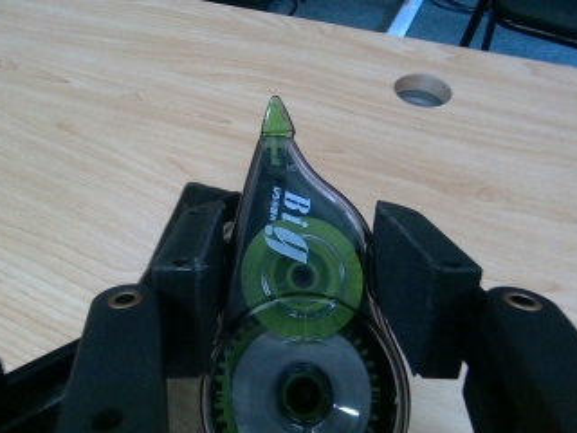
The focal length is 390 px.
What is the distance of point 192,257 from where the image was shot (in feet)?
0.23

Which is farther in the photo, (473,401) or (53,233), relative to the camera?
(53,233)

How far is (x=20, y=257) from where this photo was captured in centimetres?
24.7

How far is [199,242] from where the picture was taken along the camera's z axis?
0.08 m

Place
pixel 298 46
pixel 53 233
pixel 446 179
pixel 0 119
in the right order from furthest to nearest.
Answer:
1. pixel 298 46
2. pixel 0 119
3. pixel 446 179
4. pixel 53 233

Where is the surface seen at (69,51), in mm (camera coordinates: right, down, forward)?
(-235, -177, 401)

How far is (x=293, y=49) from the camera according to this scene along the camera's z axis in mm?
401

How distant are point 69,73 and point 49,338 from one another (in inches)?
11.06

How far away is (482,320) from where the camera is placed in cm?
6.9

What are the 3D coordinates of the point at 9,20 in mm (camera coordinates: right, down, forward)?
(-336, -237, 445)

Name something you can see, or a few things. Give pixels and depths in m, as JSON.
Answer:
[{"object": "correction tape dispenser", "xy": [296, 298], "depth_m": 0.082}]

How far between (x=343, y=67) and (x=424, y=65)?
0.08m

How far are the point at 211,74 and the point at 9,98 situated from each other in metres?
0.19

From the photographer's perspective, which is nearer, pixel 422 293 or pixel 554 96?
pixel 422 293

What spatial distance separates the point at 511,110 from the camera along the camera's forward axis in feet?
1.13

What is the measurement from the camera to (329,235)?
3.48 inches

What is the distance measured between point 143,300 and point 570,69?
450mm

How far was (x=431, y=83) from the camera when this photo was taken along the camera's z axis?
0.37 meters
